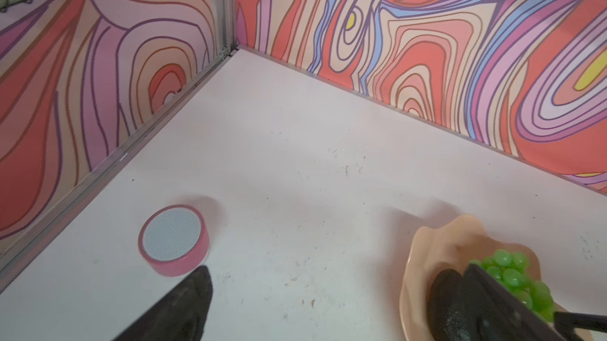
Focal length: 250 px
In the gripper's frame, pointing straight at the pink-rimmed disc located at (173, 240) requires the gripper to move down.
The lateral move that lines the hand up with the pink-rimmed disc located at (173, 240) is 6.5 inches left.
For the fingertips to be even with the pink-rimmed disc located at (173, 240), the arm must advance 5.2 inches.
